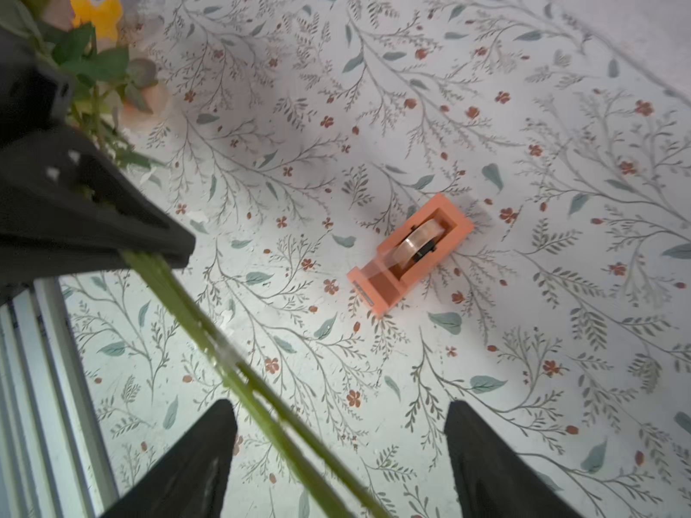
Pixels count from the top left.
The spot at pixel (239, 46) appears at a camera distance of 16.6 inches.
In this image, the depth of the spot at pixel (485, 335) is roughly 11.2 inches.
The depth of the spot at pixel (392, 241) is 10.2 inches.
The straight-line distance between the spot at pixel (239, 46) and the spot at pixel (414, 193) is 13.4 inches.
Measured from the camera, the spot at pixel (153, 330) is 12.8 inches away.
